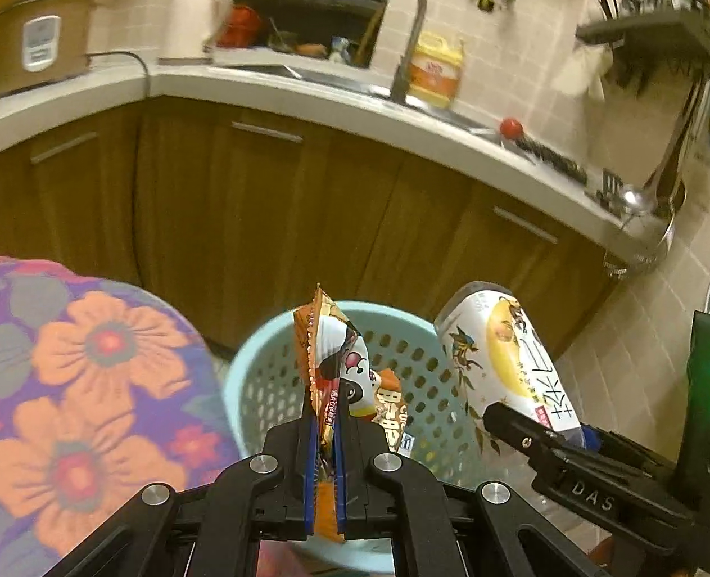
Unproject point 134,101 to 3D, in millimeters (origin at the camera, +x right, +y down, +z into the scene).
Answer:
(-417, -376, 500)

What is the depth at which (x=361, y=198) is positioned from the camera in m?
0.630

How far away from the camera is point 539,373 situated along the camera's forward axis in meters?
0.191

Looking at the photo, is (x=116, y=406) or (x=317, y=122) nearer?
(x=116, y=406)

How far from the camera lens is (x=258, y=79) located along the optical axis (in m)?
0.546

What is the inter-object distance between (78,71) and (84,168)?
327 millimetres

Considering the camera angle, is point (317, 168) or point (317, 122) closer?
point (317, 122)

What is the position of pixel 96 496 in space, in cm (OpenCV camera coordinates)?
(-13.2, 10.6, 11.6)

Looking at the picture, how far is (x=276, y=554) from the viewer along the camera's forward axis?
0.436ft

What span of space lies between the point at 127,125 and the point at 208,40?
0.362 meters

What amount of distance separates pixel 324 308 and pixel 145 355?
0.465 ft

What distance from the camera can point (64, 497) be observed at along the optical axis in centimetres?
10.7

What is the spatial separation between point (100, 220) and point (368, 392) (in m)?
0.693

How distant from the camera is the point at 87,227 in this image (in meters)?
0.523

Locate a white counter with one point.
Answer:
(271, 85)

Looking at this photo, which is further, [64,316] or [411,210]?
[411,210]

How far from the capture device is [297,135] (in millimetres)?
580

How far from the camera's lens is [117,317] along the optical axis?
0.204 meters
